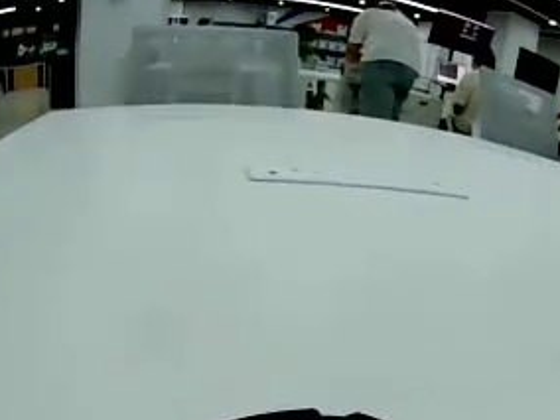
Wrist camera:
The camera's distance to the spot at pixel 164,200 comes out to 400 mm.
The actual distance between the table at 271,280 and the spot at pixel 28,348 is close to 162 mm.
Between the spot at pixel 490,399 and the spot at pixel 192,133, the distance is 600 mm.
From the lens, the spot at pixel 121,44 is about 4492 mm away.
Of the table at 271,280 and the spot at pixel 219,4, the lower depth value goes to the table at 271,280.
